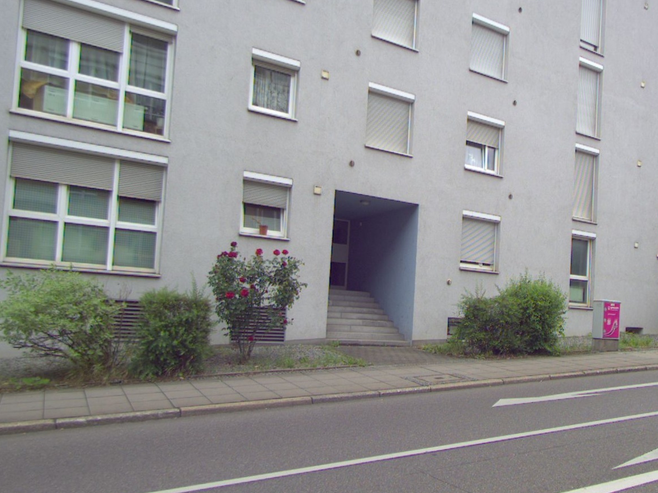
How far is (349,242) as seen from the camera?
18287mm

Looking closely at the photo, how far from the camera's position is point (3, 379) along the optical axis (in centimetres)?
875

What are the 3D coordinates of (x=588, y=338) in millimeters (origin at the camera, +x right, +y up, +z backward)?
(6819, -2316, -13978)

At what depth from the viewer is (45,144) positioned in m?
11.5

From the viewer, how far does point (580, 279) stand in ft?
59.2

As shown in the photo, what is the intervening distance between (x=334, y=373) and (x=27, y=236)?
21.3 ft

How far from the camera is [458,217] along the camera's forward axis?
15537mm

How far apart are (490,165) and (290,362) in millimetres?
9036

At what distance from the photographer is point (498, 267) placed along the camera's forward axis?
52.8 feet

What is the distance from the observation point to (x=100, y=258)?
11.8 metres

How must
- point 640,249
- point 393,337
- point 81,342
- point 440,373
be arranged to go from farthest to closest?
point 640,249 > point 393,337 > point 440,373 > point 81,342

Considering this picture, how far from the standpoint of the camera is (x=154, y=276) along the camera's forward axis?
12051 mm

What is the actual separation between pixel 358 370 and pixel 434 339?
17.3ft

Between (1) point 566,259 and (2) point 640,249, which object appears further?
(2) point 640,249

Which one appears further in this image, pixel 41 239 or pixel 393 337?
pixel 393 337

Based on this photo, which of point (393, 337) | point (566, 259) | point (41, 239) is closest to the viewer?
point (41, 239)

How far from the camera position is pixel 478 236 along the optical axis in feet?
52.4

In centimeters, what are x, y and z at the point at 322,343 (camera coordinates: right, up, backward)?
(-12, -218, -1305)

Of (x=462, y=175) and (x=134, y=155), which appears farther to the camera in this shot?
(x=462, y=175)

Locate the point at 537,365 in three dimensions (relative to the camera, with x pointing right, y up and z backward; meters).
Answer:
(4.24, -2.33, -10.95)

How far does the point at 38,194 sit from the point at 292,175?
5.17 metres

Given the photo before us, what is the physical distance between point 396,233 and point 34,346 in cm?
901

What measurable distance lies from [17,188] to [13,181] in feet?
0.46
